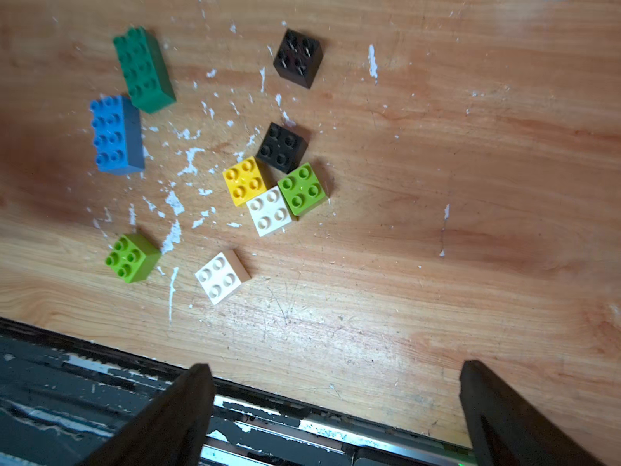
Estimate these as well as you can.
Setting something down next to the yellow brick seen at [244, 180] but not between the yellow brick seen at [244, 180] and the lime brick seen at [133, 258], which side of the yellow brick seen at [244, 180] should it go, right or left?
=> Right
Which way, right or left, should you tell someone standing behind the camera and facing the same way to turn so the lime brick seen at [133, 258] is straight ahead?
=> Left
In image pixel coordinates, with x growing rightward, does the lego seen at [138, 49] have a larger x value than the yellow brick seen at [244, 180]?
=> No
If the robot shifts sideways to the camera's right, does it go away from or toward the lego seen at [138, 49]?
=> Away from
